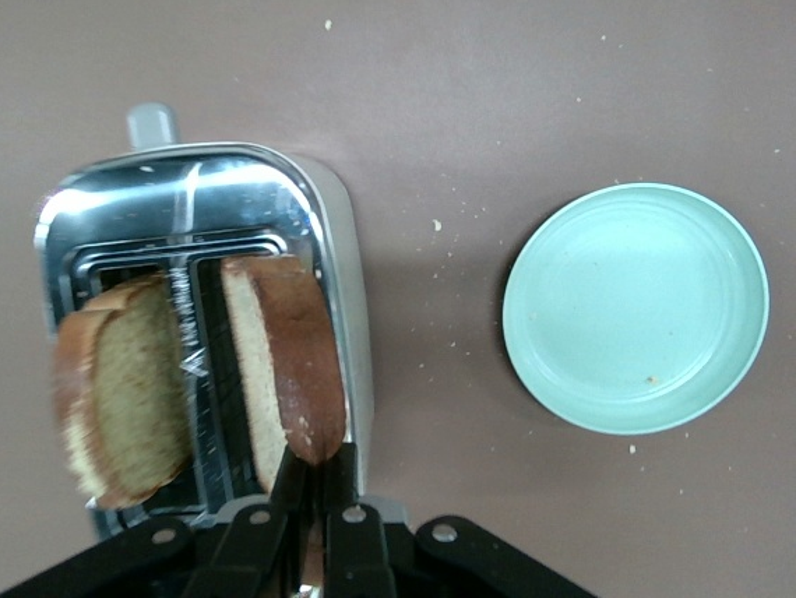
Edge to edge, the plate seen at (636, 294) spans 201 millimetres.
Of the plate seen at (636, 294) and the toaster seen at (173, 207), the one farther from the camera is the plate.
